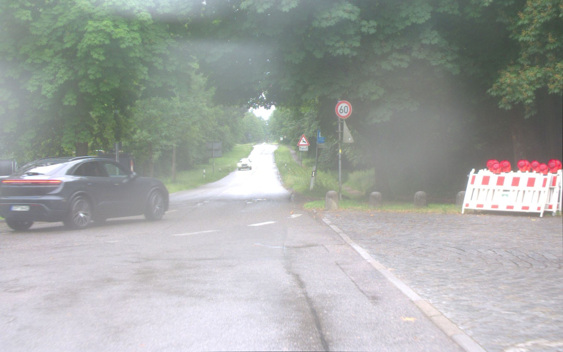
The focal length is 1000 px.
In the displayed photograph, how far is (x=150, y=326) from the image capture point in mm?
8957

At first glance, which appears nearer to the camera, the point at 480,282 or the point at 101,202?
the point at 480,282

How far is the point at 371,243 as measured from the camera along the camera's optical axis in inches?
688

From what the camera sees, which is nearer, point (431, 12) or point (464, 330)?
point (464, 330)

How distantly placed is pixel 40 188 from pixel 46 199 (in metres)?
0.27

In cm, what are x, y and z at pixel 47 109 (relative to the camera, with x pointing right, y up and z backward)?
(-897, 242, -3893)

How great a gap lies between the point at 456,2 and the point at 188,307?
2595 centimetres

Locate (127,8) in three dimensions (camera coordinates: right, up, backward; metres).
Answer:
(-5.12, 5.50, -33.91)

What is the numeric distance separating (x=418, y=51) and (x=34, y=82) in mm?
13594

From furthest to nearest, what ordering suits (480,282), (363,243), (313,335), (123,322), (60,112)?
(60,112) → (363,243) → (480,282) → (123,322) → (313,335)

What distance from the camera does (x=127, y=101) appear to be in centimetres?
4232

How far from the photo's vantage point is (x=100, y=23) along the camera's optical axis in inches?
1316

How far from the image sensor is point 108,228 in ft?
72.0

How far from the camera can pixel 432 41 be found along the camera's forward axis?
3377cm

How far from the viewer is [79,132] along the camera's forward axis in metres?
36.1

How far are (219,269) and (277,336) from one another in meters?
5.16

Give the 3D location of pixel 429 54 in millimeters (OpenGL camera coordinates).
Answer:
(5059, 3958, -33843)

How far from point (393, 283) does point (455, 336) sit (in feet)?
11.7

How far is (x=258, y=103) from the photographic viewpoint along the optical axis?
145 ft

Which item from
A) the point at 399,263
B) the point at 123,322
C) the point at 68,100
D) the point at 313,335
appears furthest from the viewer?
the point at 68,100

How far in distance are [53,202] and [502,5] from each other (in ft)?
72.7

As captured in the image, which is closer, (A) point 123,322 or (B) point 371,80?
(A) point 123,322

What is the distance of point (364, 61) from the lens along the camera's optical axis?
35.3m
